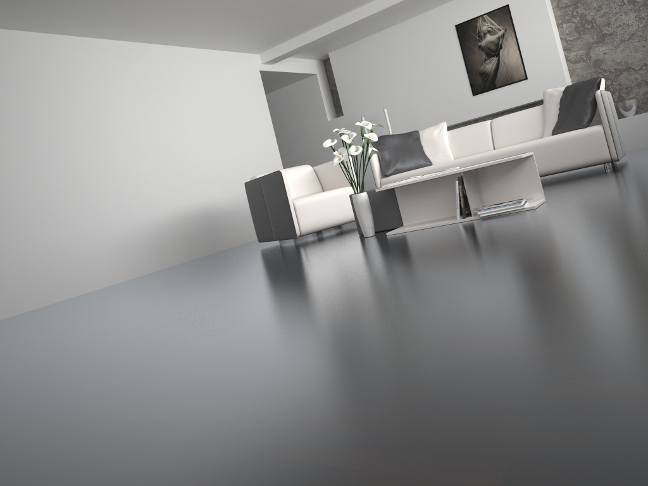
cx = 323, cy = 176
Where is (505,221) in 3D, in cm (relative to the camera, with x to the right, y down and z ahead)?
(96, 24, 293)

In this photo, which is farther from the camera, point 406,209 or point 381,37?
point 381,37

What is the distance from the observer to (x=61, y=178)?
16.9 feet

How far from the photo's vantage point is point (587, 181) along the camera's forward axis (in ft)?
13.1

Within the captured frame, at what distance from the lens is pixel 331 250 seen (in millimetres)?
3640

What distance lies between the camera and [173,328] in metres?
2.19

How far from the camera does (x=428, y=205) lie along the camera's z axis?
381 centimetres

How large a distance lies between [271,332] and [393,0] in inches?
223

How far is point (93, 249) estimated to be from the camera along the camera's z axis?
527cm

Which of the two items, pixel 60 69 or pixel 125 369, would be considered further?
pixel 60 69

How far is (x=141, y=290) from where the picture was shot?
13.5ft

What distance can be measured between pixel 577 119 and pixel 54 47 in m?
4.89

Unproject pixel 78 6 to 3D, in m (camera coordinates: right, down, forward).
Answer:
(-2.17, -1.51, 4.94)

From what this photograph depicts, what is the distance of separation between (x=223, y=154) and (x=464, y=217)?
4129mm

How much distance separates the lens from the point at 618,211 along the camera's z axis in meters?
2.38

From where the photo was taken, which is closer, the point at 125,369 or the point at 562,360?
the point at 562,360

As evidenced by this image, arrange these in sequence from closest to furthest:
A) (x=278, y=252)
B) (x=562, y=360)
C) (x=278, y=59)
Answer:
(x=562, y=360), (x=278, y=252), (x=278, y=59)

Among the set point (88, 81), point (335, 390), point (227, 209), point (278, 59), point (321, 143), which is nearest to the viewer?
point (335, 390)

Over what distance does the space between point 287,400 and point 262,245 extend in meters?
4.65

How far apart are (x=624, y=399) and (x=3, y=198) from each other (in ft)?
16.5

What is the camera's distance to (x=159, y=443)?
3.36 ft

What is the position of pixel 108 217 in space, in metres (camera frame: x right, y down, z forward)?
(-2.11, 0.40, 5.47)

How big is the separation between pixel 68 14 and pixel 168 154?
179 cm
